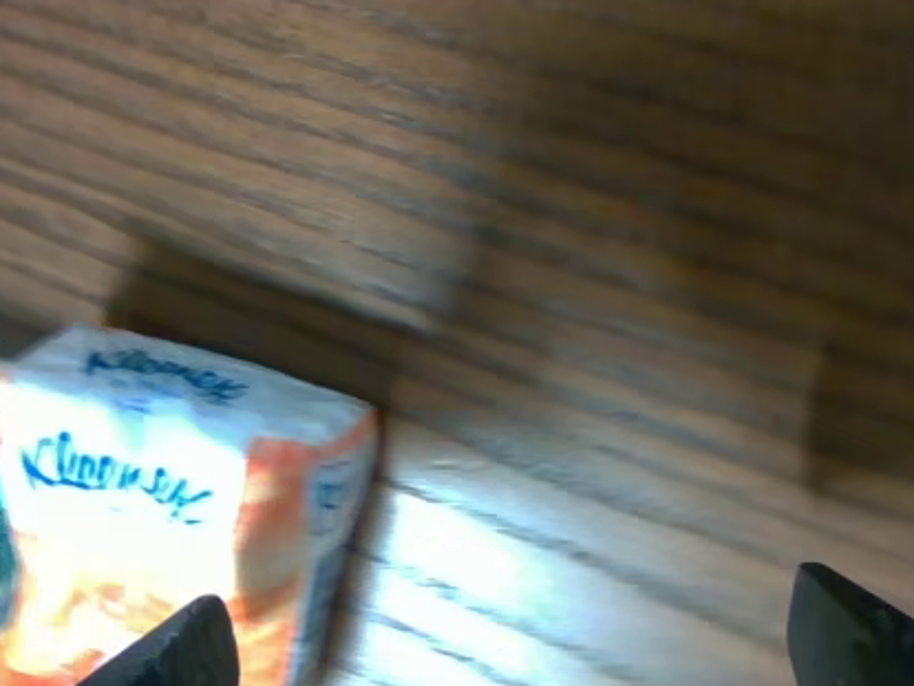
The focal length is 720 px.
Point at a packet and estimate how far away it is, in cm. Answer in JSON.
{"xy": [184, 459], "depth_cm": 9.5}
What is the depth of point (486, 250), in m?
0.110
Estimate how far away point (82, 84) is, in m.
0.115
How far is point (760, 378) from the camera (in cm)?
10.7
